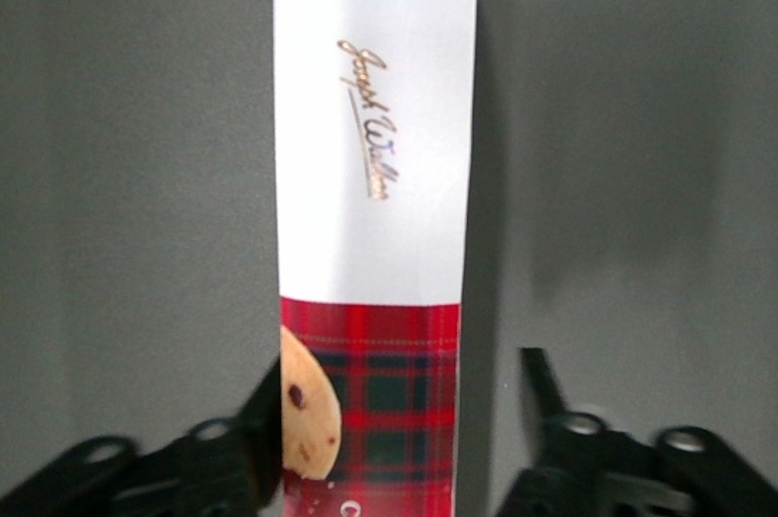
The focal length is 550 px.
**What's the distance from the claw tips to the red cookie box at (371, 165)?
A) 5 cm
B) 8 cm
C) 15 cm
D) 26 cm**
B

